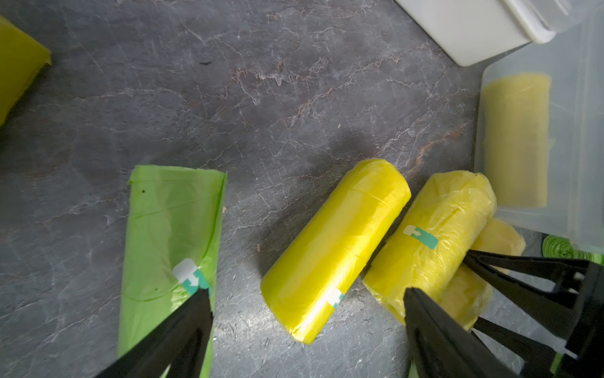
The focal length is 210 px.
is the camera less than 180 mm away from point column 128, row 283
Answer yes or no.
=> yes
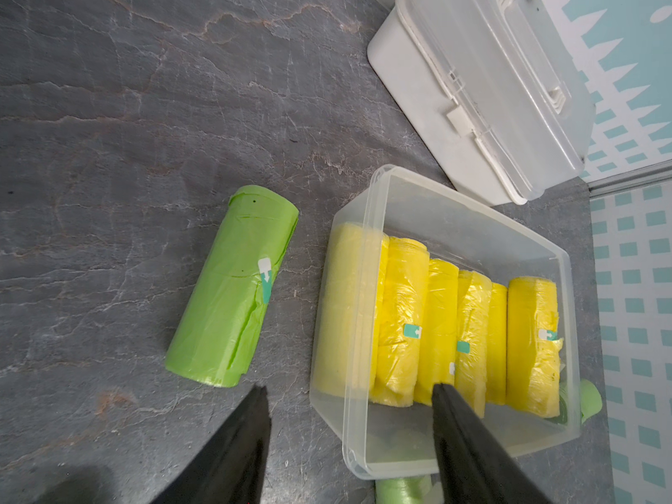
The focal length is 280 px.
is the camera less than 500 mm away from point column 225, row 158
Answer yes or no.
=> yes
